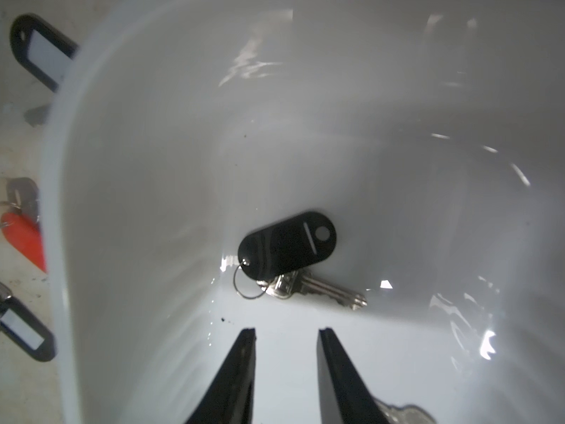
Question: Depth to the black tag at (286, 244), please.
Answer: Approximately 11.1 centimetres.

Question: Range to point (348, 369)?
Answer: 7.3 centimetres.

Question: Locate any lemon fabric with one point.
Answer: I can't find the lemon fabric in this picture.

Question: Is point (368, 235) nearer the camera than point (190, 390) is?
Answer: yes

